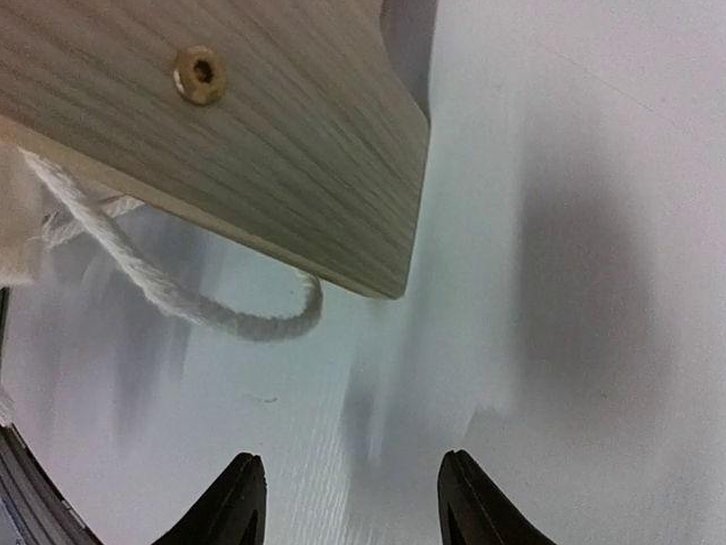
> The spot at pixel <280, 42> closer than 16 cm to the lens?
Yes.
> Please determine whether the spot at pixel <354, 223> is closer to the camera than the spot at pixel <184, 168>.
No.
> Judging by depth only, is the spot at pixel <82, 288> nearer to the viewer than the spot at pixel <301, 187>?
No.
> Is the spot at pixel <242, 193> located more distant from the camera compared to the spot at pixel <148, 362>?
No.
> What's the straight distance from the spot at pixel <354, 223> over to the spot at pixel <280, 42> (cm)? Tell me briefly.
Straight-line distance, the spot at pixel <354, 223> to the spot at pixel <280, 42>: 5.3 cm.
